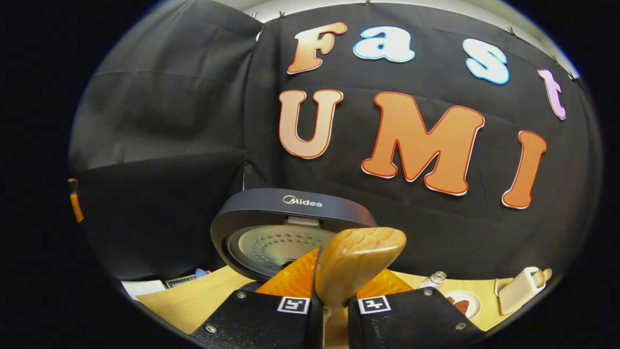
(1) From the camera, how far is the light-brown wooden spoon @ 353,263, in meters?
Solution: 0.062 m
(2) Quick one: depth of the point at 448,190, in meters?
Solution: 0.420 m
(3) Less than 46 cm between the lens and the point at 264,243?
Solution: yes
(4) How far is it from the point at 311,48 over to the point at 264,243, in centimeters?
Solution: 81.6 cm
